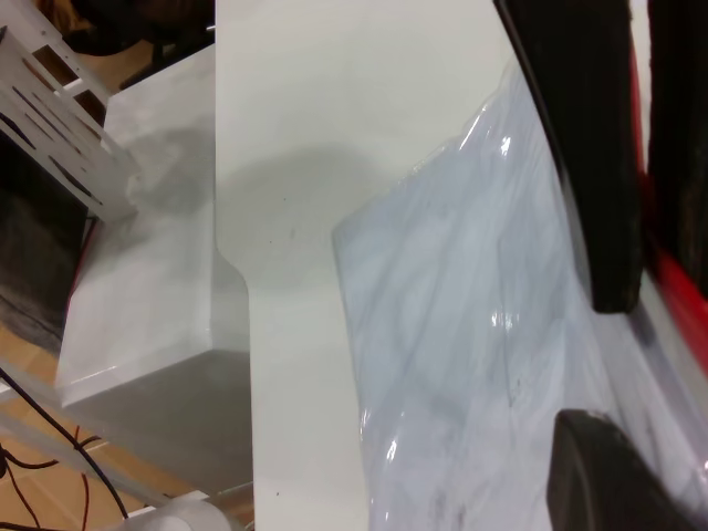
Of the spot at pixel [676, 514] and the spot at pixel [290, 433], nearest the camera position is the spot at pixel [676, 514].
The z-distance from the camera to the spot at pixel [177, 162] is 1.210 m.
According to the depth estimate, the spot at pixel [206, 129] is 1.230 m from the camera.
